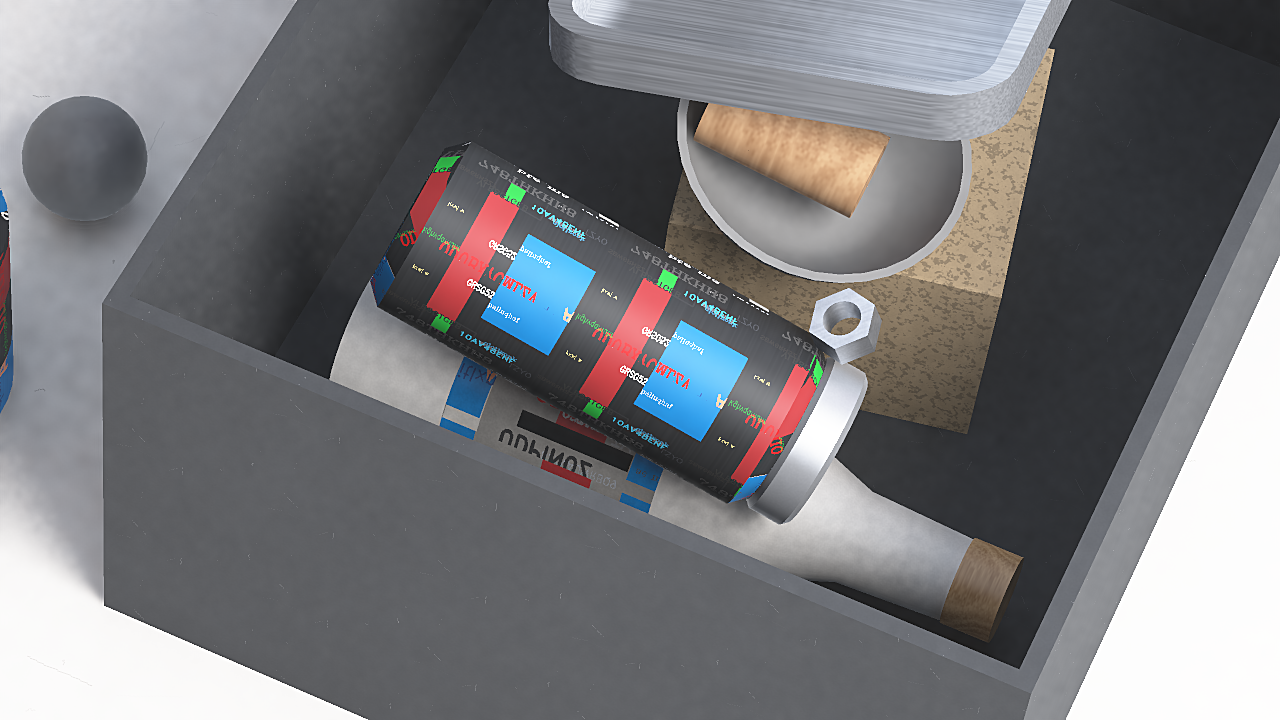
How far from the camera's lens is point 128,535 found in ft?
5.091

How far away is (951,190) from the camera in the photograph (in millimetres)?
1588

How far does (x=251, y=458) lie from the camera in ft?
4.873

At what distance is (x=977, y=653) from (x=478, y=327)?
0.677 ft

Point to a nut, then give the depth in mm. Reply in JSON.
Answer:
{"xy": [841, 310], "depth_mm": 1532}

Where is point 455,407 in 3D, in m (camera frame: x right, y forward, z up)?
(-0.060, 1.589, -0.015)

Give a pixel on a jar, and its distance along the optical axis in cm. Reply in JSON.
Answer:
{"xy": [617, 333], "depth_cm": 151.3}

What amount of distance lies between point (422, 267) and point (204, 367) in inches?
3.48

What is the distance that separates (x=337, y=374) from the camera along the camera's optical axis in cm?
159.8

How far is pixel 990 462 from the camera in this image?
1.652 meters

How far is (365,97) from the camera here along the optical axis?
5.351ft

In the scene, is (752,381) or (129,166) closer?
(752,381)

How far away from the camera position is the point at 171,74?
67.75 inches

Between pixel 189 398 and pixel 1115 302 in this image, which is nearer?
pixel 189 398

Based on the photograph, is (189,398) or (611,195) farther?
(611,195)

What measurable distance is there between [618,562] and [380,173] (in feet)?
0.955

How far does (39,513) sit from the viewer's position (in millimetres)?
1611

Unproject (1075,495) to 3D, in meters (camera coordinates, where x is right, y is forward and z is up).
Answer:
(0.147, 1.648, -0.046)

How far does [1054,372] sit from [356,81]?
263 mm
